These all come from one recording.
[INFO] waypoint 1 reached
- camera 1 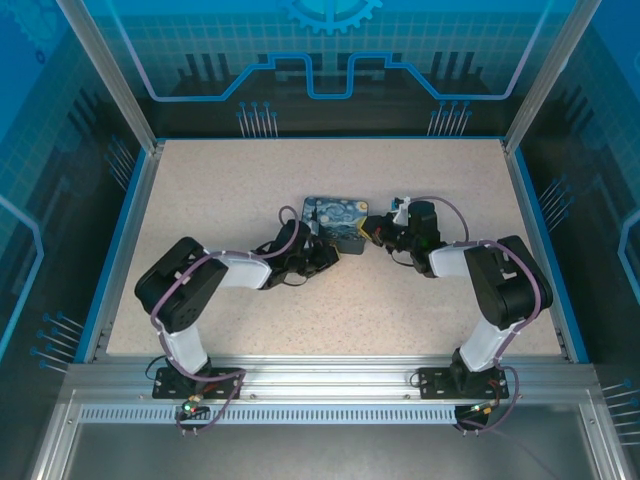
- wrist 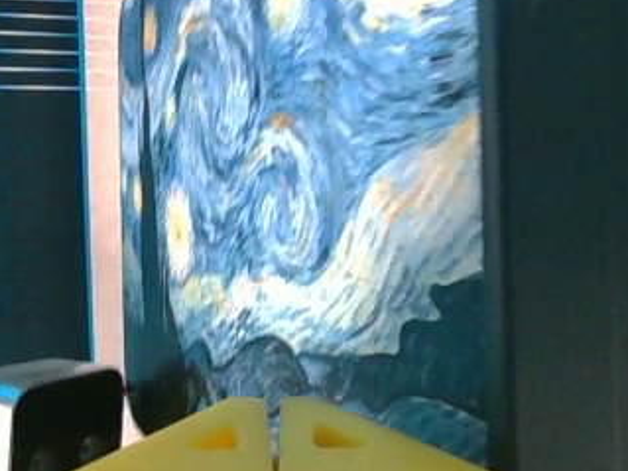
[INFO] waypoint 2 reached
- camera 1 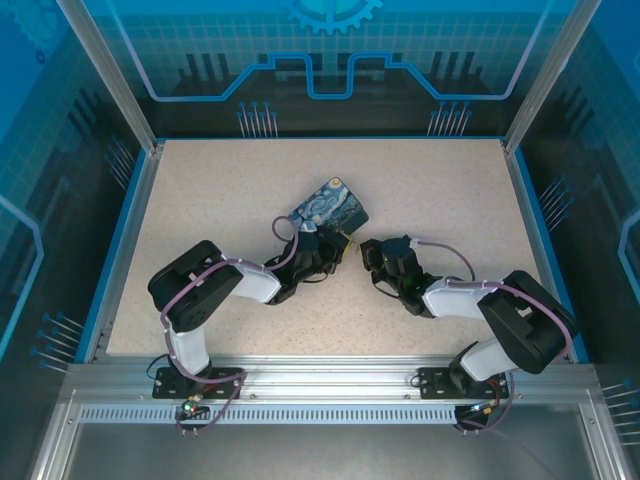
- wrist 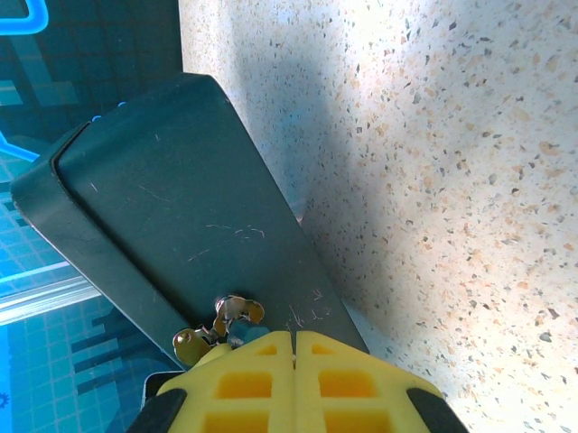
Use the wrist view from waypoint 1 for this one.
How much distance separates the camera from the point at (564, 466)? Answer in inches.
3.3 in
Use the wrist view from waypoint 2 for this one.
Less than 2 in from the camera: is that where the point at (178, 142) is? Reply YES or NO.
NO
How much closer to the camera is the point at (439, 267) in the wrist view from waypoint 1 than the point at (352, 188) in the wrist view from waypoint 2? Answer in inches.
4.1 in
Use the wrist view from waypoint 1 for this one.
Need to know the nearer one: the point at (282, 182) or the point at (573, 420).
the point at (573, 420)
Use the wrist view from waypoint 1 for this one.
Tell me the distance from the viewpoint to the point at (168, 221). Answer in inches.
7.0 in
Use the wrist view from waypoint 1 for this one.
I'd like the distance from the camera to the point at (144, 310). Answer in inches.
7.9 in
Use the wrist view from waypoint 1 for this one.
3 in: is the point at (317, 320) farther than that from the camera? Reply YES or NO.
YES
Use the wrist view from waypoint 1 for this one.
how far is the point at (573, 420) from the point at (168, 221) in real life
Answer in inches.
4.5 in
